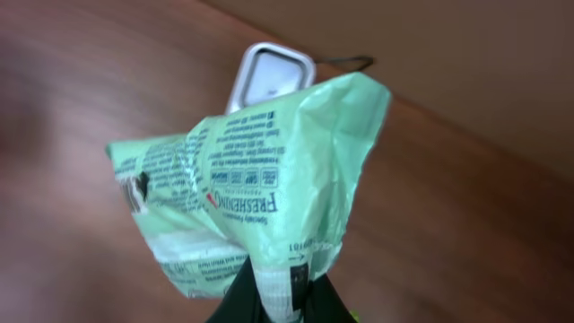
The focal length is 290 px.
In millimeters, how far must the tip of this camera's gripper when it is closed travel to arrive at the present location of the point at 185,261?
34

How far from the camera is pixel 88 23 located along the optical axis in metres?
0.43

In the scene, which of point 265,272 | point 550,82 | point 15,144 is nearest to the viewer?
point 265,272

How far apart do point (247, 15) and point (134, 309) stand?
44.0 cm

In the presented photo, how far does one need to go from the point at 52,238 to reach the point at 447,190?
55.3 centimetres

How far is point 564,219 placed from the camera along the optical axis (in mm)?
486

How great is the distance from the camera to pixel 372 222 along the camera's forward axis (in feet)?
1.39

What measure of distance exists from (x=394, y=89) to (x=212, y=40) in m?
0.30

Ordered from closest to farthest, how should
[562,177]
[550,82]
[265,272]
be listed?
[265,272], [550,82], [562,177]

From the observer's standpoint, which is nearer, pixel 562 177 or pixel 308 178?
pixel 308 178

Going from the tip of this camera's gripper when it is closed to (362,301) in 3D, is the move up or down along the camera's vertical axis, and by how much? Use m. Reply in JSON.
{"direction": "down", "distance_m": 0.157}

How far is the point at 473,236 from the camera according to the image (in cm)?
44.8

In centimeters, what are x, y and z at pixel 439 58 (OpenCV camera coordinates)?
(20.2, -13.2, 37.5)

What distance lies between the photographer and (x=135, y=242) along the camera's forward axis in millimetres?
363

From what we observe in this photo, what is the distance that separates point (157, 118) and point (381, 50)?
0.33 meters

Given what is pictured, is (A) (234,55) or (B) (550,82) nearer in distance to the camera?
(B) (550,82)

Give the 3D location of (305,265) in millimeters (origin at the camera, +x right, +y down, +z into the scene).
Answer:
(5, 25, 70)

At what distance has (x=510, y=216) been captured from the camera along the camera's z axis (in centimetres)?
46.8

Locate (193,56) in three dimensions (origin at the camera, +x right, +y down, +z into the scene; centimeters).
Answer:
(-13.9, -15.9, 44.2)

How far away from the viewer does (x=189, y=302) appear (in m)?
0.36

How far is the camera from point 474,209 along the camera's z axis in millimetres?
459

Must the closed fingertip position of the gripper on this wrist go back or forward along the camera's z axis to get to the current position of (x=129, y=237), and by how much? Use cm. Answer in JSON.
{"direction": "forward", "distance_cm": 26.9}

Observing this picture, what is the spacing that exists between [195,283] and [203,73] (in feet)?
1.28

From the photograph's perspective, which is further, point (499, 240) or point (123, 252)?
point (499, 240)

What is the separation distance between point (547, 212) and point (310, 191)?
605 mm

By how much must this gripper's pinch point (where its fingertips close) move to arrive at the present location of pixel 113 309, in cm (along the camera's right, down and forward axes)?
(-20.2, 14.2, 24.7)

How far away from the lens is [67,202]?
0.36 meters
